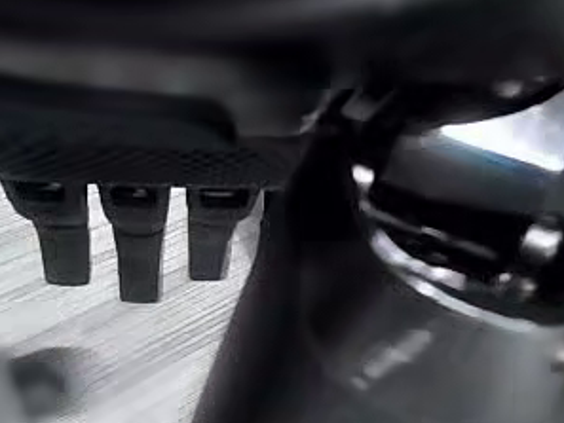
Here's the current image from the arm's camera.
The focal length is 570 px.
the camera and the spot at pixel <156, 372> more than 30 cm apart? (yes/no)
Yes.

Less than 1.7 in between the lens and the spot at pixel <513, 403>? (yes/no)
No.

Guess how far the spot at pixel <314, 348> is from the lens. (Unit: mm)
66

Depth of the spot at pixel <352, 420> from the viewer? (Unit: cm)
6.6

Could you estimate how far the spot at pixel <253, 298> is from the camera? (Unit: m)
0.075

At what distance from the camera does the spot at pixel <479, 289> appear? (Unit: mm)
64

